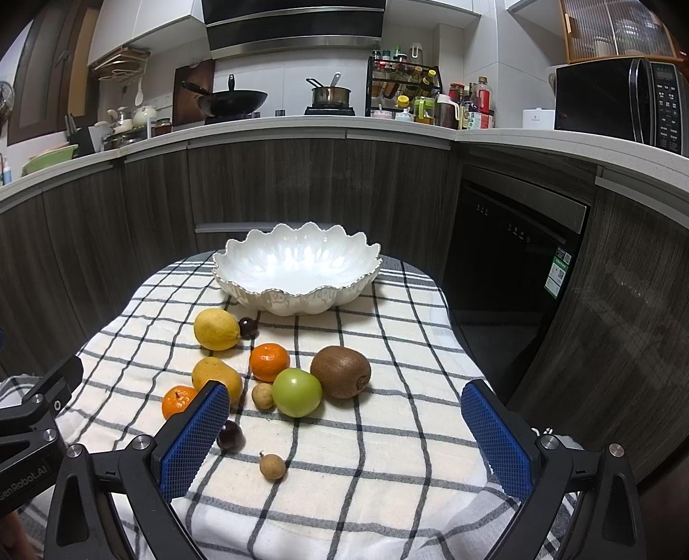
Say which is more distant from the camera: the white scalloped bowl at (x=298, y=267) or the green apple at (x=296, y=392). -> the white scalloped bowl
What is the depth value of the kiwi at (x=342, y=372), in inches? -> about 10.2 inches
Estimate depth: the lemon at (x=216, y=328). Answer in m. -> about 0.313 meters
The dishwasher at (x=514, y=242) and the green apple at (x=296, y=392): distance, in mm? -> about 565 millimeters
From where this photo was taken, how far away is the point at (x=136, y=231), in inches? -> about 39.2 inches
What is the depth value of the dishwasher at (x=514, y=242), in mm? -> about 553 millimeters
